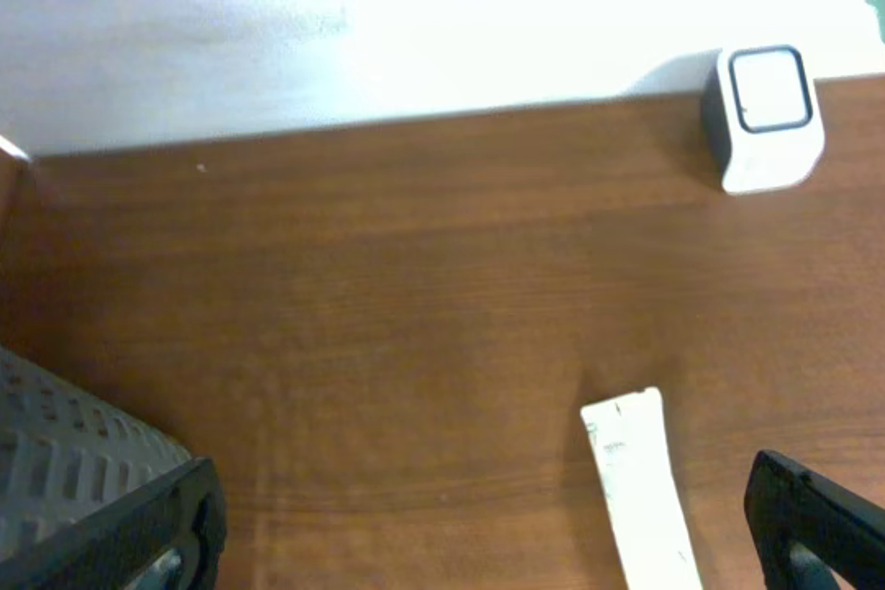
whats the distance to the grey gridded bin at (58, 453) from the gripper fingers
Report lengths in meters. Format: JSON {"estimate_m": 0.293}
